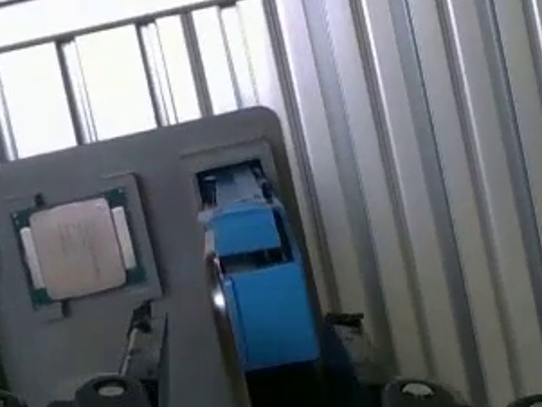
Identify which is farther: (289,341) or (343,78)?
(343,78)

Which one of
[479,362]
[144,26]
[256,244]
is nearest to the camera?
[256,244]

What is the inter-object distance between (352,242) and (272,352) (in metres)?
0.164

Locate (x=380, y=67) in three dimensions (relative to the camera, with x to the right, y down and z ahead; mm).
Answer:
(52, -65, 341)

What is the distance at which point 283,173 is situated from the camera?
1.091 feet

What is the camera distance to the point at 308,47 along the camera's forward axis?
337 millimetres

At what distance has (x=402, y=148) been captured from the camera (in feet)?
1.140

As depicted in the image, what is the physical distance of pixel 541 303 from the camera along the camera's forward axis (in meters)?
0.365

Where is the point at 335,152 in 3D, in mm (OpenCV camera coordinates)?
(30, -25, 345)

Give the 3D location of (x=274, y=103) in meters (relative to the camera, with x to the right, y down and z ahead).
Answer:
(0.001, -0.048, 0.339)

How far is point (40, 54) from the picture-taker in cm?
32.5

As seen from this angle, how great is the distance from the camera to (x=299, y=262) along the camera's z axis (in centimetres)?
19.0

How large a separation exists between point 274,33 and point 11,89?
0.128 m

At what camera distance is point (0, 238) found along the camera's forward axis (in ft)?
1.068

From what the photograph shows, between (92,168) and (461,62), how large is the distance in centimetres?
18.2

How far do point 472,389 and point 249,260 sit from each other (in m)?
0.215

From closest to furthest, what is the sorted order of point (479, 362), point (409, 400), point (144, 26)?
point (409, 400) < point (144, 26) < point (479, 362)

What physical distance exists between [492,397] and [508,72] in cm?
15.6

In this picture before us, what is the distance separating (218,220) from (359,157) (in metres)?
0.166

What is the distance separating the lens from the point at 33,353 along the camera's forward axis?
336 millimetres

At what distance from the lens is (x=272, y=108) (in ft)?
1.111

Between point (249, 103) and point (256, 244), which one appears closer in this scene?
point (256, 244)
